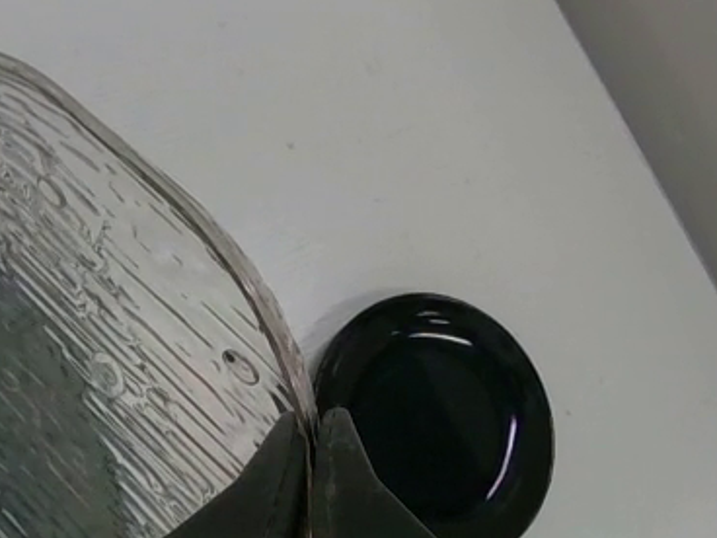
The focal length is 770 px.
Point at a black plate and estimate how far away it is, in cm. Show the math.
Pixel: (441, 423)
Endpoints: (363, 310), (536, 513)
Size in pixels = sqrt((536 - 363)**2 + (513 - 310)**2) = 267 px
Actual size ~ 14.8 cm
Depth = focal length * actual size / size in pixels = 770 * 14.8 / 267 = 42.7 cm
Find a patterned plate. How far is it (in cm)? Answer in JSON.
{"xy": [49, 363], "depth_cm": 18.6}
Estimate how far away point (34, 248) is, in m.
0.181
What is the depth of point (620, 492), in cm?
47.6
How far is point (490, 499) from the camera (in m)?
0.424
